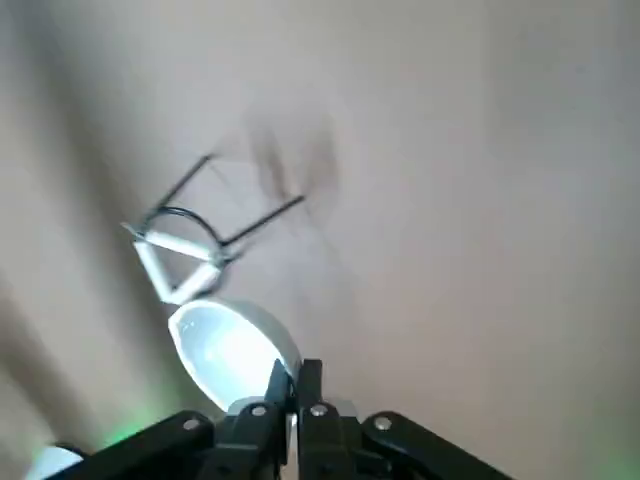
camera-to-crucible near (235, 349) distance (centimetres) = 18.2
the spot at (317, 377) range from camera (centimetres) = 13.3
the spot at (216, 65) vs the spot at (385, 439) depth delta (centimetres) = 27.2
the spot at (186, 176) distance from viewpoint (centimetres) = 42.1
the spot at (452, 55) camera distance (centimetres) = 31.3
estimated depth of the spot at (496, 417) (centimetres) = 46.0
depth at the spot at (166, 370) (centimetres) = 59.0
